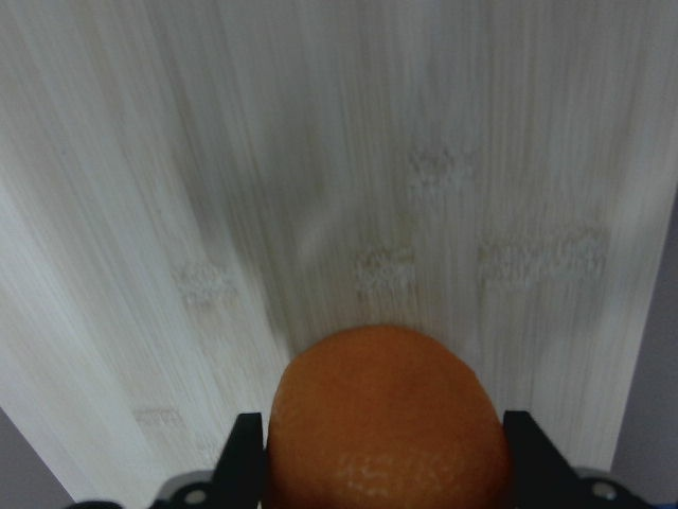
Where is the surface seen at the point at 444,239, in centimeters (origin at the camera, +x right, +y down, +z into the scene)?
(3.0, -0.5, 14.4)

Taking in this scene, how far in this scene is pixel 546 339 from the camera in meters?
0.16

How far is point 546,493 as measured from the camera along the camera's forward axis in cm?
11.4

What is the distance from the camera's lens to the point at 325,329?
0.538 ft

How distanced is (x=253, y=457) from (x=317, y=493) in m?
0.02

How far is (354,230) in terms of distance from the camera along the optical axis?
0.471 ft

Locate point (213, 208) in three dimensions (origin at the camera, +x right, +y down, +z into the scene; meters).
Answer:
(-0.037, -0.014, 0.141)

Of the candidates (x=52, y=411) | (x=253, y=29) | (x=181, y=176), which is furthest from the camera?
(x=52, y=411)

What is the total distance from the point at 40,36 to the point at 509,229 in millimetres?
132

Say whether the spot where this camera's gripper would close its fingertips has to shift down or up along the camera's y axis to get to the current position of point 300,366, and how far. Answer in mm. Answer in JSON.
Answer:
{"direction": "up", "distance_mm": 24}

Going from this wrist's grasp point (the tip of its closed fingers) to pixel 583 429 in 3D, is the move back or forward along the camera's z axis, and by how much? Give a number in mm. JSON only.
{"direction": "forward", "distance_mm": 29}

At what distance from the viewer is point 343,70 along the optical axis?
12.1 centimetres

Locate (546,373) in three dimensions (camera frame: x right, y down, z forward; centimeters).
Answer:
(7.2, 4.1, 17.3)

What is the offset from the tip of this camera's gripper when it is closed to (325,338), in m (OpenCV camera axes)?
(-0.018, -0.030, 0.003)

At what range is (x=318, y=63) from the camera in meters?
0.12

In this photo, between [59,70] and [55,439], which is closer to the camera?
[59,70]

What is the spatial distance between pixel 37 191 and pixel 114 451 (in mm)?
119

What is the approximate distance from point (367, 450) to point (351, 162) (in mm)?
73

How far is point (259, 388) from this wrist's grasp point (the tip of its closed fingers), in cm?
4.9

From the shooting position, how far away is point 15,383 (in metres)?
0.18

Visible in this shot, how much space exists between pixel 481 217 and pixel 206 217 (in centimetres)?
7.9

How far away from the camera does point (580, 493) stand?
0.10 meters

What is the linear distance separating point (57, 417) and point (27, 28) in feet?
0.48

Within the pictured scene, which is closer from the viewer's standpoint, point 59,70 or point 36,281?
point 59,70

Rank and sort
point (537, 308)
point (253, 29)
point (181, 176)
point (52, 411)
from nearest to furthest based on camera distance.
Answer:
point (253, 29), point (181, 176), point (537, 308), point (52, 411)

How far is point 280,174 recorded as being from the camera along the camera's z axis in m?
0.14

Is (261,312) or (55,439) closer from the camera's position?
(261,312)
